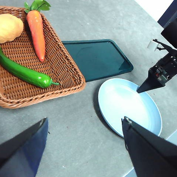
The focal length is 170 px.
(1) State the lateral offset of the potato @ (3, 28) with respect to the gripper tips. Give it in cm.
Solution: 18.7 cm left, roughly.
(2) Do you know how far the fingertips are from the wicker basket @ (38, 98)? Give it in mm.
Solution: The fingertips are 200 mm from the wicker basket @ (38, 98).
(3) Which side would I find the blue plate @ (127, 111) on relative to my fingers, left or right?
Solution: Hmm, right.
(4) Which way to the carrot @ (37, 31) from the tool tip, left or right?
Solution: Going by the photo, left.
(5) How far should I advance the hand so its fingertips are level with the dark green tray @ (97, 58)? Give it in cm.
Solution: 44.6 cm from the fingertips.
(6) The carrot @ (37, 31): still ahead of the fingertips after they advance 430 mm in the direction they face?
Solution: No
